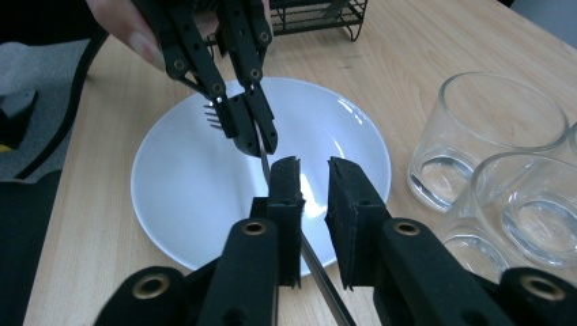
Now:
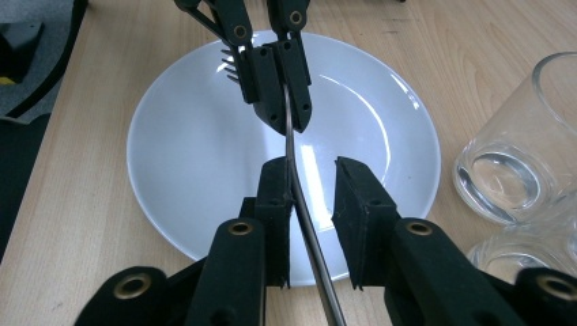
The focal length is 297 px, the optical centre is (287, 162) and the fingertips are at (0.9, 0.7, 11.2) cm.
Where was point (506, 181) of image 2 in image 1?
[452, 178]
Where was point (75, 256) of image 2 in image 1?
[93, 284]
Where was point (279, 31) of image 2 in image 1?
[245, 85]
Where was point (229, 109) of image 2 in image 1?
[215, 148]
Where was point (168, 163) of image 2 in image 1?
[167, 197]
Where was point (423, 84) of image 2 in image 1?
[376, 107]
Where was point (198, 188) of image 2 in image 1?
[195, 214]
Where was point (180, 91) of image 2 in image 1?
[172, 137]
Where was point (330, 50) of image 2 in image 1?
[292, 90]
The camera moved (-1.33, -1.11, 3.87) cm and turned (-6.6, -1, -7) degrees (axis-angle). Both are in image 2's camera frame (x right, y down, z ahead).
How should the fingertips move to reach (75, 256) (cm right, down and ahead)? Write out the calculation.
In image 1: (93, 284)
Lens distortion: small
Without the rotation = (93, 284) rotated by (6.6, 1, 7) degrees = (96, 222)
Shift in y = 222 - 256 = -34 px
Pixels from centre = 222 - 162 = 60 px
Depth = (focal length × move down - pixels from centre × move ahead) / shift = (297 × (-1.11) - 60 × 3.87) / (-34) = (-329.67 - 232.2) / (-34) = -561.87 / (-34) = 16.5 cm
Right of the camera = (x - centre x) × depth / focal length = (75 - 287) × 16.5 / 297 = -11.8 cm
Down from the camera = (y - centre y) × depth / focal length = (256 - 162) × 16.5 / 297 = 5.2 cm
Offset = (right, down, depth) - fingertips = (-11.8, 5.2, 16.5) - (0.9, 0.7, 11.2) = (-12.7, 4.5, 5.3) cm
If I closed now, would that point be between the fingertips? no
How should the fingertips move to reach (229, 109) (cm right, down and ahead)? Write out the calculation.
In image 1: (215, 148)
Lens distortion: small
Without the rotation = (215, 148) rotated by (6.6, 1, 7) degrees = (224, 105)
Shift in x = 224 - 229 = -5 px, too small to triangulate
Depth by eye ≈ 22.3 cm
Right of the camera = (x - centre x) × depth / focal length = (229 - 287) × 22.3 / 297 = -4.4 cm
Down from the camera = (y - centre y) × depth / focal length = (109 - 162) × 22.3 / 297 = -4.0 cm
Offset = (right, down, depth) - fingertips = (-4.4, -4.0, 22.3) - (0.9, 0.7, 11.2) = (-5.3, -4.7, 11.1) cm
If I closed now, would that point be between the fingertips? no
